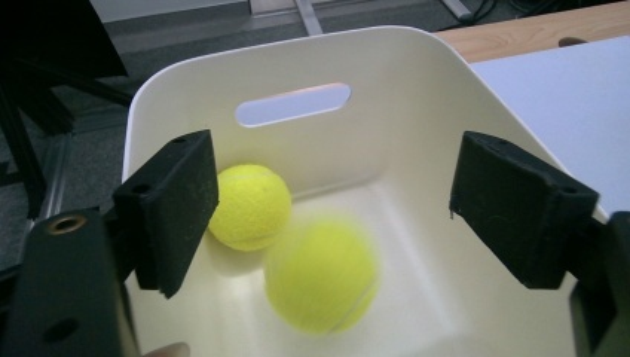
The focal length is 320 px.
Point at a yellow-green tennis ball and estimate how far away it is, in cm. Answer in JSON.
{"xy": [253, 211], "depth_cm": 23.0}
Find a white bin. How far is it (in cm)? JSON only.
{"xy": [361, 156], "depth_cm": 28.4}
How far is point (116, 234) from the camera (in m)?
0.073
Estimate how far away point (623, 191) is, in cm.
30.4
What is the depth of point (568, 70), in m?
0.403
